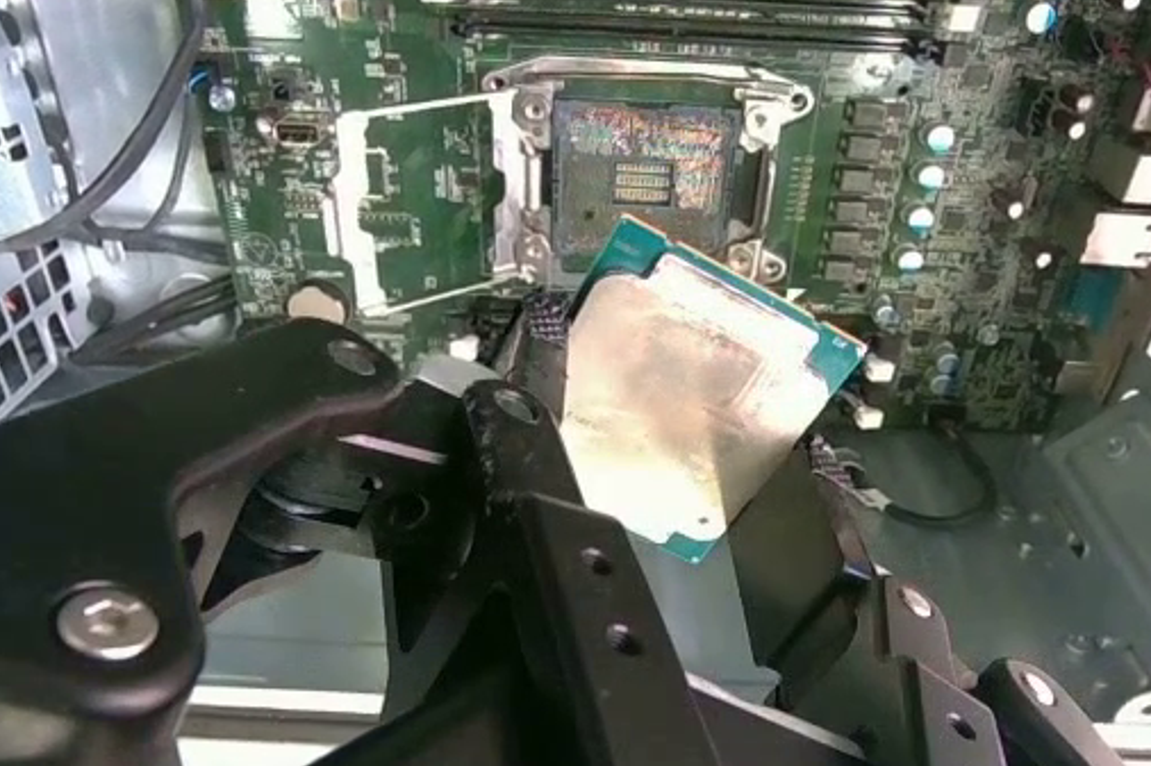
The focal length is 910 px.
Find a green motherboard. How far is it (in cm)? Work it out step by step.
Location: (863, 112)
Edge pixels: (214, 177), (1088, 177)
Apparent span = 1088 − 214 = 874 px
Real span ≈ 28.6 cm
Depth = focal length × real span / apparent span = 910 × 28.6 / 874 = 29.8 cm
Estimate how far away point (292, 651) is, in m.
0.237
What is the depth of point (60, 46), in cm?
28.7
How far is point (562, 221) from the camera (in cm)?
30.1
